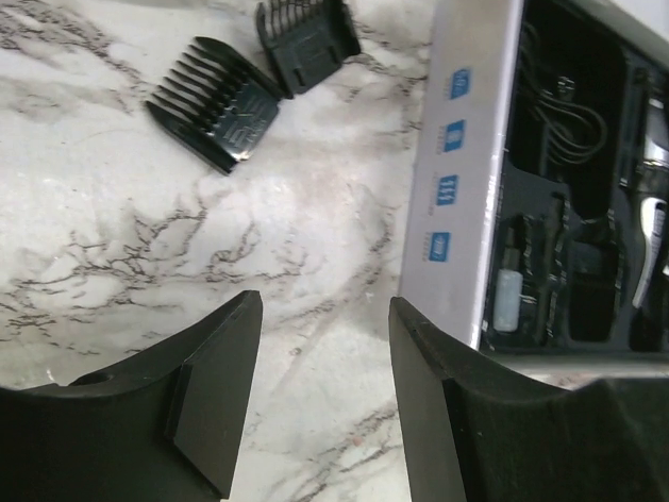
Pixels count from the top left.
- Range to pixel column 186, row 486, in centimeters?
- Around 8.4 centimetres.
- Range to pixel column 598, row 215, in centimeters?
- Around 25.3 centimetres.
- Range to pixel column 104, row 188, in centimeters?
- Around 17.7 centimetres.
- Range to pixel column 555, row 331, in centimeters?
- Around 23.2 centimetres.
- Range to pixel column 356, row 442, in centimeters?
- Around 23.7 centimetres.
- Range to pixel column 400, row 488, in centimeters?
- Around 25.2 centimetres.
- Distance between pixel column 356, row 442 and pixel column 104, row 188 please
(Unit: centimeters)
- I'd say 18.5 centimetres.
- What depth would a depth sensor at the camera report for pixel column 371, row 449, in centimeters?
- Its depth is about 24.1 centimetres.
